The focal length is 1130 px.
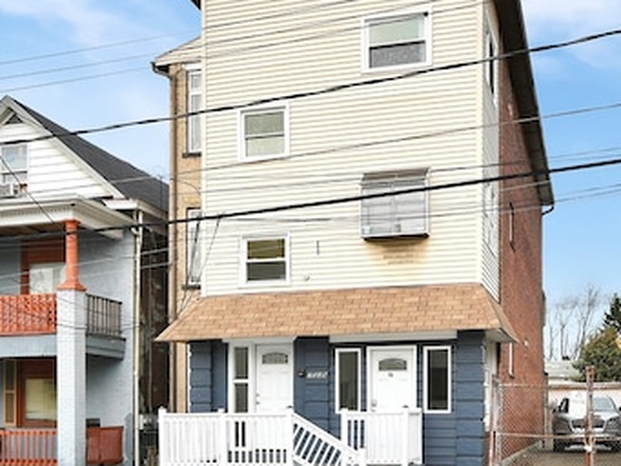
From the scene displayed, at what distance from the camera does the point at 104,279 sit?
25.6 metres

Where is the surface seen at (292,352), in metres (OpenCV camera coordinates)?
(-0.35, 2.31, 21.80)

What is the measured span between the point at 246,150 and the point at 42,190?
5.96 meters

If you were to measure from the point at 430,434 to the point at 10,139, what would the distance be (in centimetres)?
1232

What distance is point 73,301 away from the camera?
23544 mm

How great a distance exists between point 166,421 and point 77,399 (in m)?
4.52

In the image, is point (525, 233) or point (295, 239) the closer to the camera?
point (295, 239)

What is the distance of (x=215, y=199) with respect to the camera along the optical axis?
891 inches

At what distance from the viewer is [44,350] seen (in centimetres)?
2385

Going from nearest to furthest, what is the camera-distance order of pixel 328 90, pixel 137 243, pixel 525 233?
pixel 328 90
pixel 137 243
pixel 525 233

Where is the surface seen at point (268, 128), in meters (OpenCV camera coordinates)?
(-0.83, -2.09, 22.50)

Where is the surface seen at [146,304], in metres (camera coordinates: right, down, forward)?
(-3.75, 1.65, 25.91)

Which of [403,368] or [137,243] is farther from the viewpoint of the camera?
[137,243]

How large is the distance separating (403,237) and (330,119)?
283cm

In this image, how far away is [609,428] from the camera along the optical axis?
29.3 metres

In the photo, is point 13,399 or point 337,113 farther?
point 13,399

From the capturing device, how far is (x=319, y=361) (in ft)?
70.1

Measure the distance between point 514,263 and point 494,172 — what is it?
5116mm

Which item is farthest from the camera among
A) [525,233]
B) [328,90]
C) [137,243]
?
[525,233]

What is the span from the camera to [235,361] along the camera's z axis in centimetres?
2219

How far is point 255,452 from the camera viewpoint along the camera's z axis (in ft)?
62.7

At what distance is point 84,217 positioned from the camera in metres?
24.1

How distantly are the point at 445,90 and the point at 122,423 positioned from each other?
10.5 m
